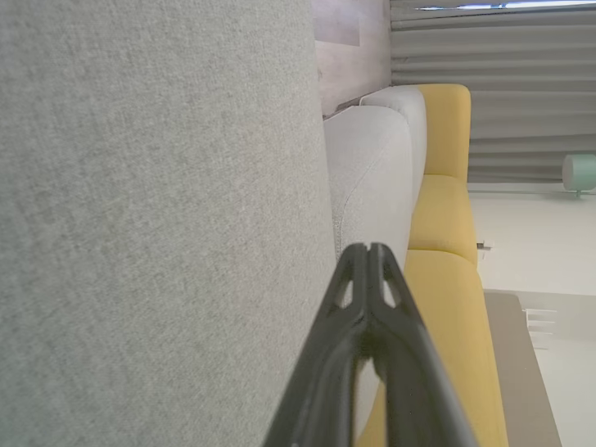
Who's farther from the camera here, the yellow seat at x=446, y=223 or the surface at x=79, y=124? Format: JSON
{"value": "yellow seat at x=446, y=223"}
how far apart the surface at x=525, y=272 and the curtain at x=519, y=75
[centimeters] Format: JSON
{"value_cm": 196}
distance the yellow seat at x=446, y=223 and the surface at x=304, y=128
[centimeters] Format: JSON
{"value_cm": 177}
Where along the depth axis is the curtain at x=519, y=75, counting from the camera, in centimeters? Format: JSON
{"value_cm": 308}
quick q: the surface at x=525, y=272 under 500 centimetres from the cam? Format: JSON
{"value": true}
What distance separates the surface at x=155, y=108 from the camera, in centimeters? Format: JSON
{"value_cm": 16}
